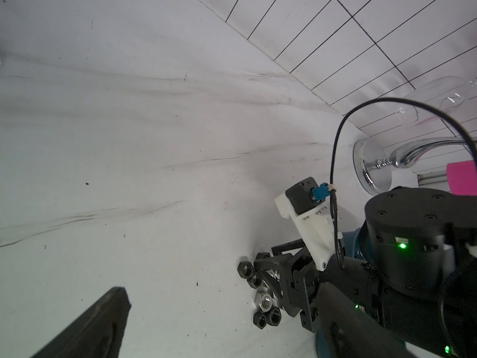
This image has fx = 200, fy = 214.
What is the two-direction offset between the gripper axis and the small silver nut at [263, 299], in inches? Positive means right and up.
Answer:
+3.0, -8.1
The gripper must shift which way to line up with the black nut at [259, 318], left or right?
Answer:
right
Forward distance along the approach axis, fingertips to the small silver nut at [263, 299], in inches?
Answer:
5.3
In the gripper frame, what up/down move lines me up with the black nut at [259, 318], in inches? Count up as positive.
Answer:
-8.4
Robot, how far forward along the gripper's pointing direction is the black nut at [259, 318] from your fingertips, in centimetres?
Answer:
11.2
